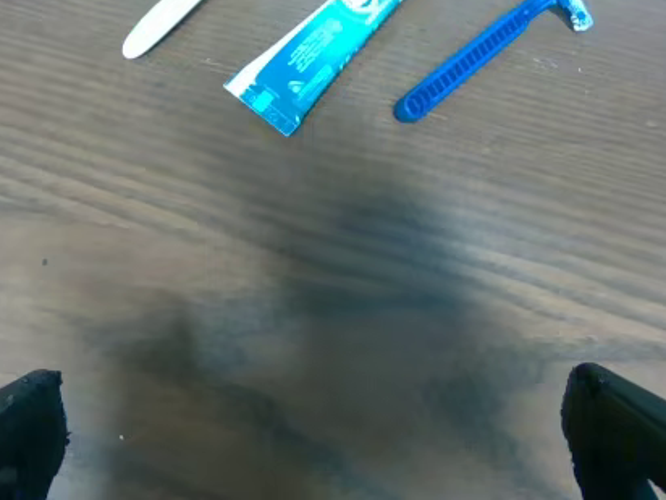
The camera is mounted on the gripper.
Query: Within the frame, could more equal-width items be lined up side by side to the right of the razor at pixel 479,55 than to its left?
Result: No
Query: If someone looks at a mirrored copy of this photo, which side, right or left, should they search for the razor at pixel 479,55?
Result: Left
